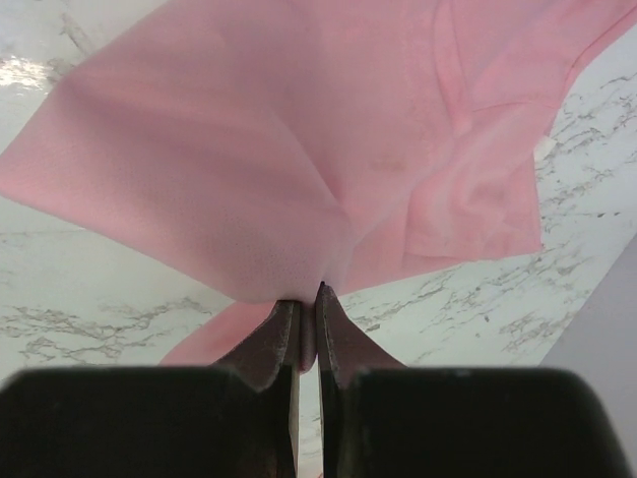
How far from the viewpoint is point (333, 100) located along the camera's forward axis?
0.700ft

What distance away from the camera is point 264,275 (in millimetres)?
141

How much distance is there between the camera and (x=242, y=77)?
0.182m

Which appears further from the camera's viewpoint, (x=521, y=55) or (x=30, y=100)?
(x=521, y=55)

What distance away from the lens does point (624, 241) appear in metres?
0.442

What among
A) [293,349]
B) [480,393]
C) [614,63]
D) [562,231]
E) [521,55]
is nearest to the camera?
[480,393]

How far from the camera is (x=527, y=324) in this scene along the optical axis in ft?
1.539

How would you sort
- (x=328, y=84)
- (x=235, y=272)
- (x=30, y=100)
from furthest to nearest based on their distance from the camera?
(x=328, y=84) > (x=30, y=100) > (x=235, y=272)

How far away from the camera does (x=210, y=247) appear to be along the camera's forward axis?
5.64 inches

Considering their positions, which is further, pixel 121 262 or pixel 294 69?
pixel 121 262

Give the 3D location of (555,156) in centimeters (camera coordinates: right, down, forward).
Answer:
(18.8, -6.6, 31.5)

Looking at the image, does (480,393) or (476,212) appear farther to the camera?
(476,212)

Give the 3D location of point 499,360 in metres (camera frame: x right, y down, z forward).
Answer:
(0.226, 0.152, 0.496)

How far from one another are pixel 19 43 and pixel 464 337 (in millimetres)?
428

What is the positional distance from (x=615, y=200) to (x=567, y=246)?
0.197 feet

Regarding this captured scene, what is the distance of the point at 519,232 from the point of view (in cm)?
31.9

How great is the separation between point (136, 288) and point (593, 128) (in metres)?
0.356

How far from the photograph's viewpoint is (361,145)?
231 mm

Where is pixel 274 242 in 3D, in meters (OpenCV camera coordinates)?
(-0.016, 0.001, 0.148)

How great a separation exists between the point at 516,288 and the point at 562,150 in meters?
0.155

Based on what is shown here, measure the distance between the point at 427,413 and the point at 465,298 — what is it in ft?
1.241

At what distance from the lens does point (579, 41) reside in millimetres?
249

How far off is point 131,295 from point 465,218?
0.233 metres
